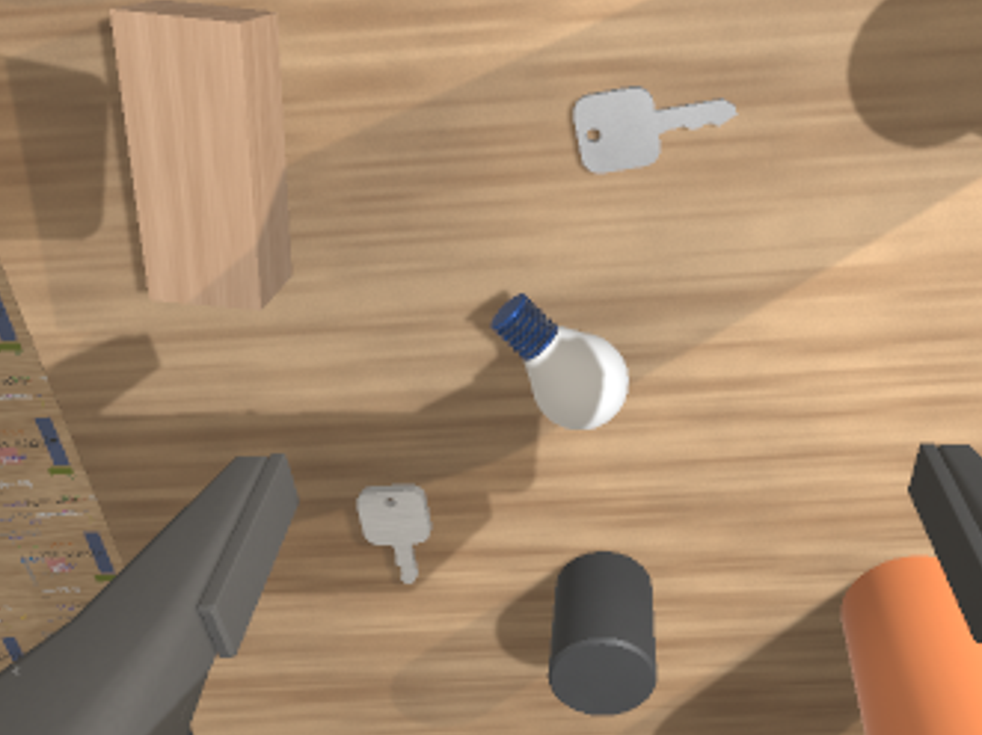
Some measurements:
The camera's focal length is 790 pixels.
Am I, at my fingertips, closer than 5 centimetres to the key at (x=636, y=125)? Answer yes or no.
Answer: No
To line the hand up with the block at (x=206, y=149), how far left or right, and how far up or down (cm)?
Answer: 9.8 centimetres left, 0.9 centimetres up
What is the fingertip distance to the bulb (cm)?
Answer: 10.4 centimetres
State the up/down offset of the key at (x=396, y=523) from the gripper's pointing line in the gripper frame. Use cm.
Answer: 12.8 centimetres down
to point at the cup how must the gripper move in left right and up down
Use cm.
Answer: 9.4 centimetres right, 13.6 centimetres down
